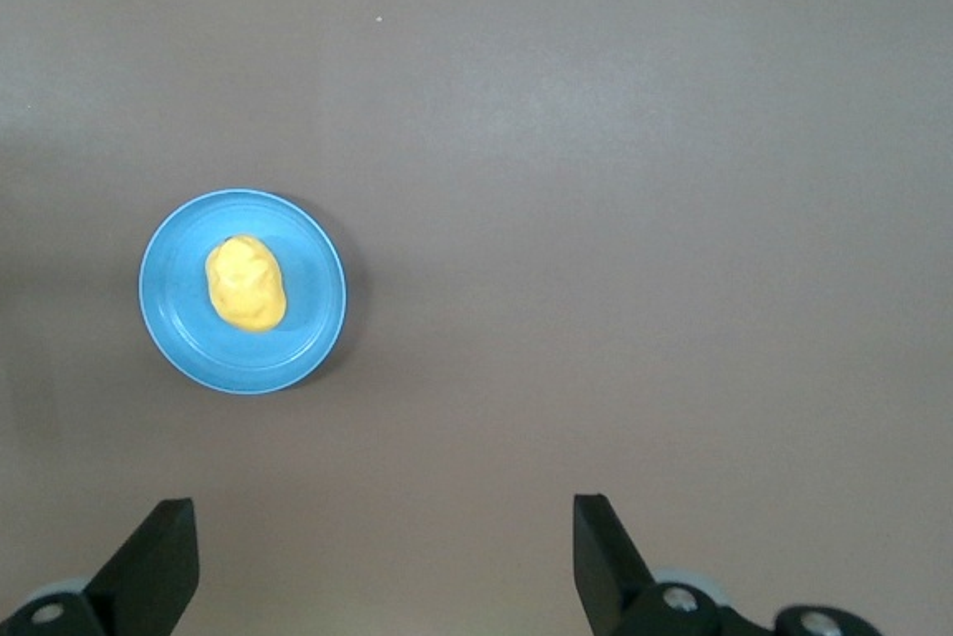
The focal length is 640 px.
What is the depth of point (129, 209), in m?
0.618
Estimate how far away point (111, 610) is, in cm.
11.3
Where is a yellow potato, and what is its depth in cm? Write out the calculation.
Pixel: (245, 279)
Opposite edges: (236, 235), (254, 331)
Size in pixels = √((254 - 236)² + (331 - 235)²) = 98 px
True size ≈ 8.9 cm
Depth = focal length · true size / size in pixels = 640 · 8.9 / 98 = 58.1 cm
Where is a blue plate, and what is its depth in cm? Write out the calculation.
Pixel: (227, 358)
Opposite edges: (139, 291), (344, 291)
Size in pixels = 344 - 139 = 205 px
True size ≈ 19.7 cm
Depth = focal length · true size / size in pixels = 640 · 19.7 / 205 = 61.5 cm
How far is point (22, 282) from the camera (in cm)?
63.0
